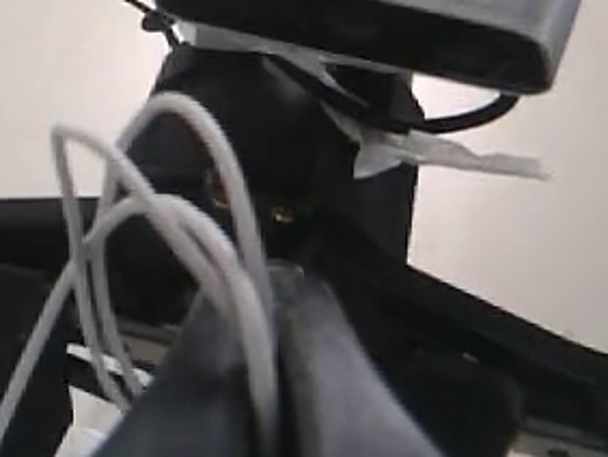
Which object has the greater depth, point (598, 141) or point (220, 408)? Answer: Point (598, 141).
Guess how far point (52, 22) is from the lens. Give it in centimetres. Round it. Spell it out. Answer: Sixty-four centimetres.
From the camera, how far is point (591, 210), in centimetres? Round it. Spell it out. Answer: Sixty-two centimetres.
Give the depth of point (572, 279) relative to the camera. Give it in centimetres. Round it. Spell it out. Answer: Fifty-eight centimetres.
